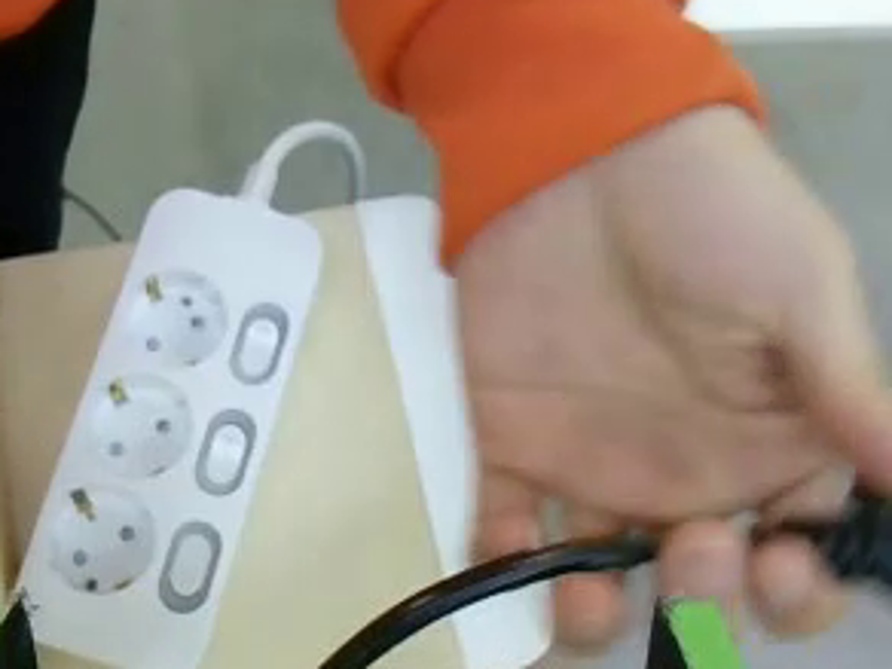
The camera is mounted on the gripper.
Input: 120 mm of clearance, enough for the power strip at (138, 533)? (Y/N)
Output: Y
